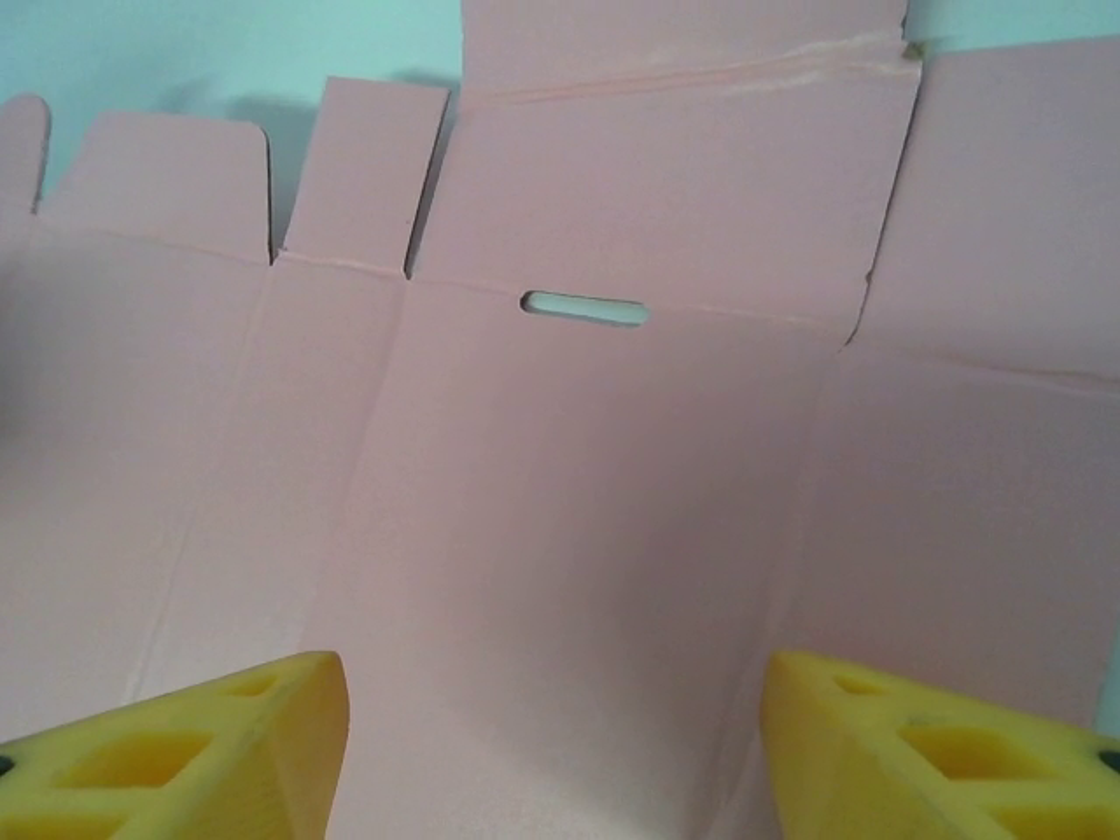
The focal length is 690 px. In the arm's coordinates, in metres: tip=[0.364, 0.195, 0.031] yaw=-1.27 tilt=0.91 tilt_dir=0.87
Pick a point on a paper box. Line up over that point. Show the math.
Paper box: pixel (553, 529)
Where the gripper would land: (614, 672)
Offset right in the picture ≈ -0.010 m
Offset up in the picture ≈ 0.022 m
Picture right, in the arm's axes = (cos(yaw), sin(yaw)) = (cos(-1.27), sin(-1.27)) = (0.296, -0.955)
Picture up, in the arm's axes = (-sin(yaw), cos(yaw)) = (0.955, 0.296)
Move = offset right · picture right + offset up · picture up = -0.010 · (0.296, -0.955) + 0.022 · (0.955, 0.296) = (0.018, 0.016) m
Target = tip + move = (0.364, 0.195) + (0.018, 0.016) = (0.382, 0.211) m
Length of the move = √(0.018² + 0.016²) = 0.024 m
Lined up already (within 0.02 m)? 0.024 ≥ 0.02, so no
